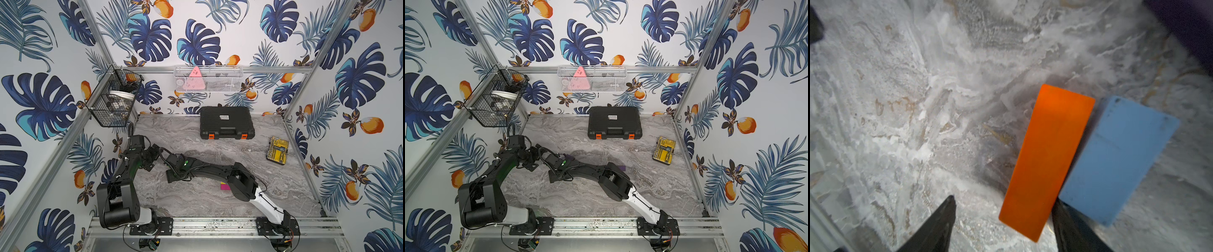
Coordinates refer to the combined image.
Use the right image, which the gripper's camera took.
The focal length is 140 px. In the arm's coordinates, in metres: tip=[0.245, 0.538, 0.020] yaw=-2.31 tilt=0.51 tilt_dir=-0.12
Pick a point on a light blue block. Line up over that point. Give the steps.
Light blue block: pixel (1119, 157)
Where the gripper would land: (1007, 204)
Offset right in the image ≈ 0.059 m
Offset up in the image ≈ 0.038 m
Image right, in the arm's axes = (cos(yaw), sin(yaw)) = (cos(-2.31), sin(-2.31)) = (-0.674, -0.739)
Image up, in the arm's axes = (-sin(yaw), cos(yaw)) = (0.739, -0.674)
Move = offset right × image right + offset up × image up = 0.059 × (-0.674, -0.739) + 0.038 × (0.739, -0.674) = (-0.012, -0.069) m
New position = tip + move = (0.245, 0.538) + (-0.012, -0.069) = (0.233, 0.469) m
Distance to move = √((-0.012)² + (-0.069)²) = 0.070 m
Lined up before moving (within 0.02 m)? 0.070 ≥ 0.02, so no
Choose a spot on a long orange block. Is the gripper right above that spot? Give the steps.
Long orange block: pixel (1047, 157)
Where the gripper would land: (1007, 204)
Offset right in the image ≈ 0.026 m
Offset up in the image ≈ 0.034 m
Image right, in the arm's axes = (cos(yaw), sin(yaw)) = (cos(-2.31), sin(-2.31)) = (-0.674, -0.739)
Image up, in the arm's axes = (-sin(yaw), cos(yaw)) = (0.739, -0.674)
Move = offset right × image right + offset up × image up = 0.026 × (-0.674, -0.739) + 0.034 × (0.739, -0.674) = (0.008, -0.042) m
New position = tip + move = (0.245, 0.538) + (0.008, -0.042) = (0.253, 0.496) m
Distance to move = √(0.008² + (-0.042)²) = 0.043 m
Lined up (within 0.02 m)? 0.043 ≥ 0.02, so no
